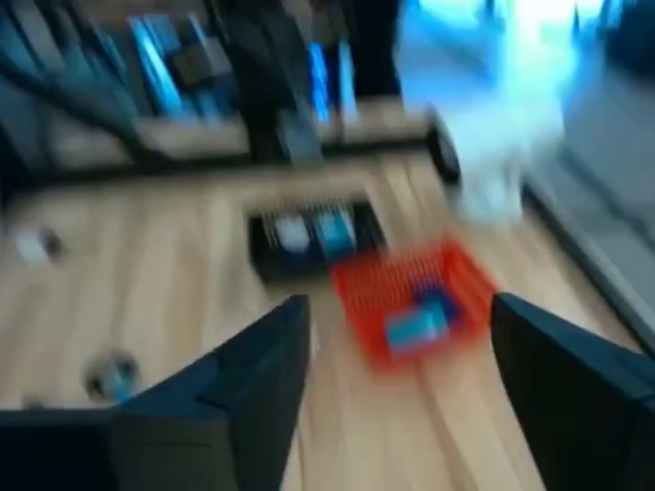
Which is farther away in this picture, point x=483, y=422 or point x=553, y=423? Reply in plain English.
I think point x=483, y=422.
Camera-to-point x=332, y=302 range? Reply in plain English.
That's 0.509 metres.
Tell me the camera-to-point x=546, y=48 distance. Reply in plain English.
Roughly 3.253 metres.
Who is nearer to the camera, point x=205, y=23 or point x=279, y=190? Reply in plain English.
Point x=205, y=23 is the nearer one.
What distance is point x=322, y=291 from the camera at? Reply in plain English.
Depth: 0.522 metres.
